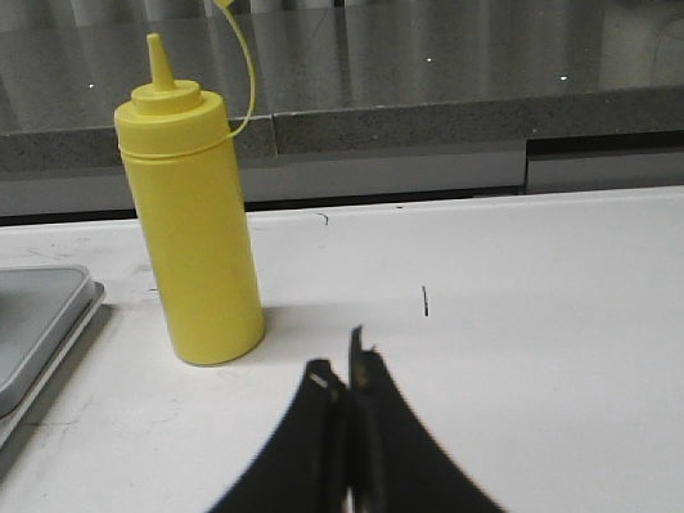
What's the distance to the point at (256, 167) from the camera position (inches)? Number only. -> 23.4
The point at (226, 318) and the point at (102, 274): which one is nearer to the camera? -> point at (226, 318)
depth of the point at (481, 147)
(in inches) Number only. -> 22.5
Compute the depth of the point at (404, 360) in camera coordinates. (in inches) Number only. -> 15.7
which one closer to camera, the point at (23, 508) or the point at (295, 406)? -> point at (295, 406)
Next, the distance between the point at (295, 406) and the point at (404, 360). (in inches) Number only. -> 12.3
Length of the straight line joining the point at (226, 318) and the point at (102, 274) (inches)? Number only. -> 7.3
